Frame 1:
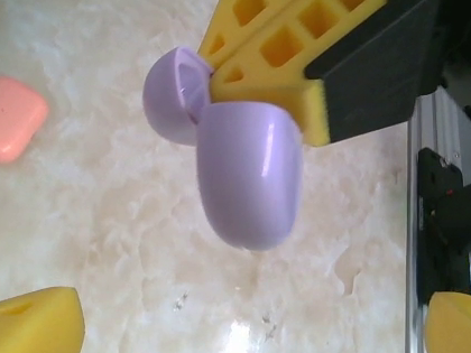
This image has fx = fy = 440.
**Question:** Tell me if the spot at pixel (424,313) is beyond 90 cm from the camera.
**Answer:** No

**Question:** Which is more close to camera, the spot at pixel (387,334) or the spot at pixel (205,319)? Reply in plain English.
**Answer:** That's the spot at pixel (205,319).

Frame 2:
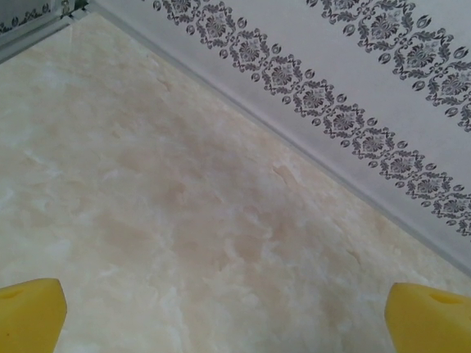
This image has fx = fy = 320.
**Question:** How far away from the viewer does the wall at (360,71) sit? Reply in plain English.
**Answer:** 44.5 cm.

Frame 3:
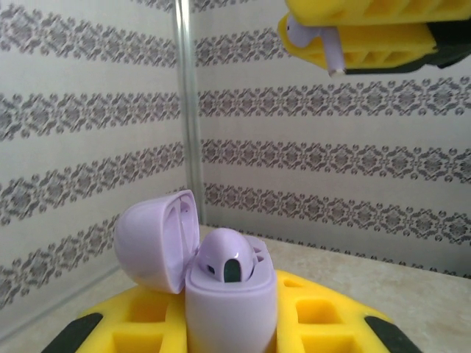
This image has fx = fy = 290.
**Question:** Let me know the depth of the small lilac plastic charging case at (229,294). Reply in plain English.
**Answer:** 5.6 cm or so.

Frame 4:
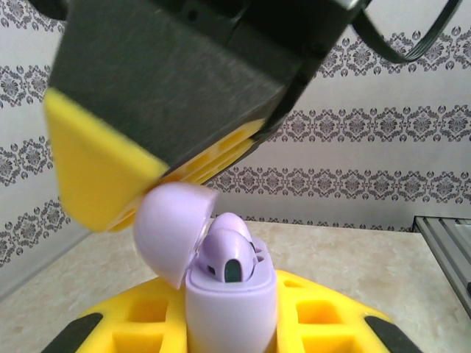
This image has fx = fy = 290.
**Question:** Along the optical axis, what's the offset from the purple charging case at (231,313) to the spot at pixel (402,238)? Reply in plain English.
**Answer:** Roughly 50.6 cm farther from the camera.

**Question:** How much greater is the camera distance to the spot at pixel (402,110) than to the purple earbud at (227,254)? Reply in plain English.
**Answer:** Something like 50.2 cm.

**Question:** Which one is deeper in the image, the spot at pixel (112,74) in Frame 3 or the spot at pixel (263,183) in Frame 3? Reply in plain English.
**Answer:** The spot at pixel (263,183) in Frame 3 is further.

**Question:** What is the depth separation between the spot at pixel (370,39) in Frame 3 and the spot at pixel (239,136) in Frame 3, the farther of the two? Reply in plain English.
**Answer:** That's about 67.2 cm.

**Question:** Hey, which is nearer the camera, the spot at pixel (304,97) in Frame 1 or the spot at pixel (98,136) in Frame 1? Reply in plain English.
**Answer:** the spot at pixel (304,97) in Frame 1

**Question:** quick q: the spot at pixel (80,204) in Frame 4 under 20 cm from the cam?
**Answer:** Yes

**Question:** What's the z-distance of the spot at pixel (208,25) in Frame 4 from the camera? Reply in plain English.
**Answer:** It's roughly 7.5 cm from the lens.

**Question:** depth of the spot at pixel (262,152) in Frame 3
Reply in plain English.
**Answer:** It's roughly 76.6 cm from the lens.

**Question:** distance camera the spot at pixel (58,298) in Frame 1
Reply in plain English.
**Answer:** 8.7 cm or so.

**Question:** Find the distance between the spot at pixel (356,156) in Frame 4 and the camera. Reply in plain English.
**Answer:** Around 61.8 cm.

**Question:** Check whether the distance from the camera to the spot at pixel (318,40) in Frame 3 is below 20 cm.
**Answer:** Yes

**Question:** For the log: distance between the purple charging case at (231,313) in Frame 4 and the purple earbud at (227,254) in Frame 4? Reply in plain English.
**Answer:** They're about 1.1 cm apart.

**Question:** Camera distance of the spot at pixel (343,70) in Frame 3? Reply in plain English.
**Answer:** Depth: 10.6 cm.

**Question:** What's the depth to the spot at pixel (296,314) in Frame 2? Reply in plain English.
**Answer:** Depth: 37.3 cm.

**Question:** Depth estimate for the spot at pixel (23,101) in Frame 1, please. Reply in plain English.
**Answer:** Maybe 29.4 cm.

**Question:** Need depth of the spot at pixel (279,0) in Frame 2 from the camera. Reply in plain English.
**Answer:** Close to 41.6 cm.

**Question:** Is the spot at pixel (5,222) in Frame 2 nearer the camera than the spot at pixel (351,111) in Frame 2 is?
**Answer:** Yes

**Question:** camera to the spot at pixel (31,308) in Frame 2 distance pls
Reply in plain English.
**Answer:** I'd estimate 7.4 cm.

